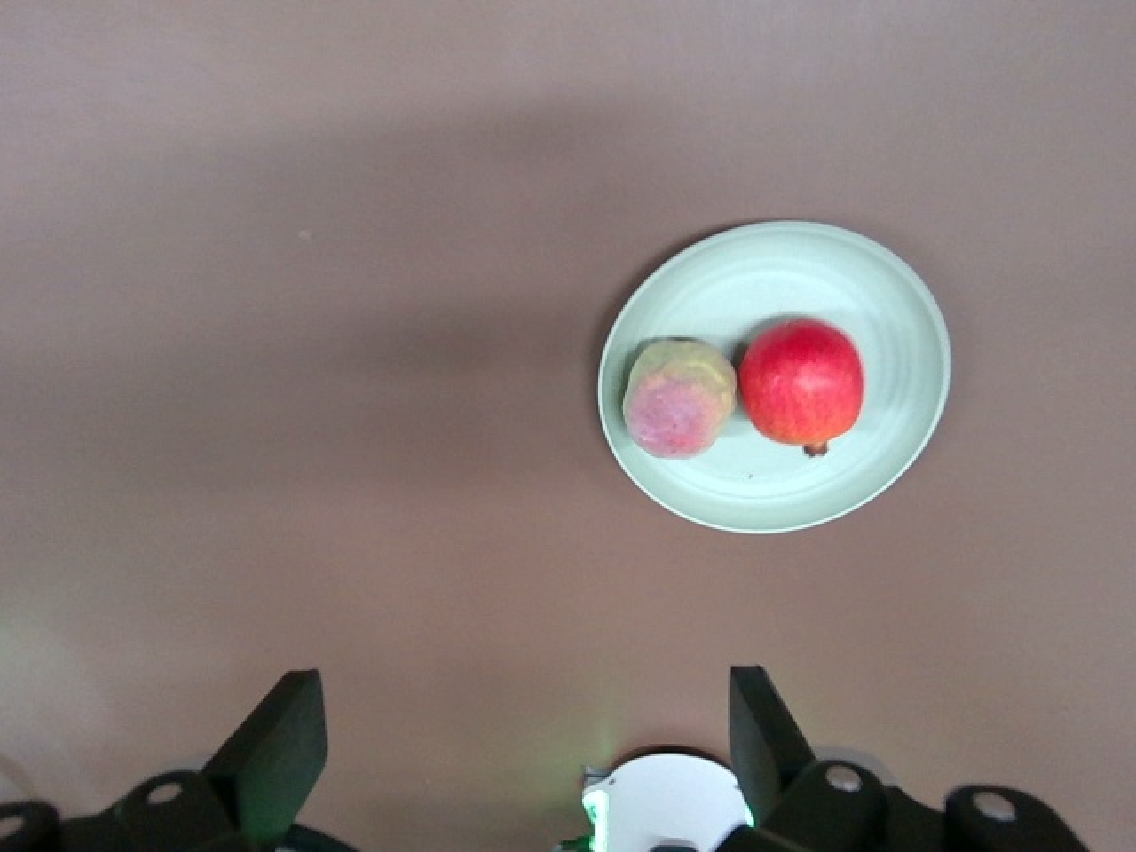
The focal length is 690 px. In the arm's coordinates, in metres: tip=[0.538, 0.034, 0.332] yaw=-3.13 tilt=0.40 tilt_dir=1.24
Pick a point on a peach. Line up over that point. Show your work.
Peach: at (678, 394)
Spot straight below the gripper: (620, 281)
Offset right in the picture ~ 0.041 m
Offset up in the picture ~ -0.055 m
Picture right, in the arm's axes = (cos(yaw), sin(yaw)) = (cos(-3.13), sin(-3.13)) = (-1.000, -0.012)
Picture up, in the arm's axes = (-sin(yaw), cos(yaw)) = (0.012, -1.000)
Move = offset right * picture right + offset up * picture up = 0.041 * (-1.000, -0.012) + (-0.055) * (0.012, -1.000) = (-0.042, 0.055) m
Goal = tip + move = (0.538, 0.034) + (-0.042, 0.055) = (0.496, 0.089) m
Distance to move = sqrt((-0.042)**2 + 0.055**2) = 0.069 m
Lined up already (within 0.02 m)? 0.069 >= 0.02, so no
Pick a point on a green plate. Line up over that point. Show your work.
Green plate: at (781, 263)
Spot straight below the gripper: (620, 281)
Offset right in the picture ~ 0.102 m
Offset up in the picture ~ 0.015 m
Picture right, in the arm's axes = (cos(yaw), sin(yaw)) = (cos(-3.13), sin(-3.13)) = (-1.000, -0.012)
Picture up, in the arm's axes = (-sin(yaw), cos(yaw)) = (0.012, -1.000)
Move = offset right * picture right + offset up * picture up = 0.102 * (-1.000, -0.012) + 0.015 * (0.012, -1.000) = (-0.102, -0.016) m
Goal = tip + move = (0.538, 0.034) + (-0.102, -0.016) = (0.436, 0.018) m
Distance to move = sqrt((-0.102)**2 + (-0.016)**2) = 0.103 m
Lined up already (within 0.02 m)? 0.103 >= 0.02, so no
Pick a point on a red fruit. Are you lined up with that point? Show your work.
Red fruit: at (803, 384)
Spot straight below the gripper: (620, 281)
Offset right in the picture ~ 0.115 m
Offset up in the picture ~ -0.043 m
Picture right, in the arm's axes = (cos(yaw), sin(yaw)) = (cos(-3.13), sin(-3.13)) = (-1.000, -0.012)
Picture up, in the arm's axes = (-sin(yaw), cos(yaw)) = (0.012, -1.000)
Move = offset right * picture right + offset up * picture up = 0.115 * (-1.000, -0.012) + (-0.043) * (0.012, -1.000) = (-0.116, 0.042) m
Goal = tip + move = (0.538, 0.034) + (-0.116, 0.042) = (0.422, 0.076) m
Distance to move = sqrt((-0.116)**2 + 0.042**2) = 0.123 m
Lined up (within 0.02 m)? 0.123 >= 0.02, so no
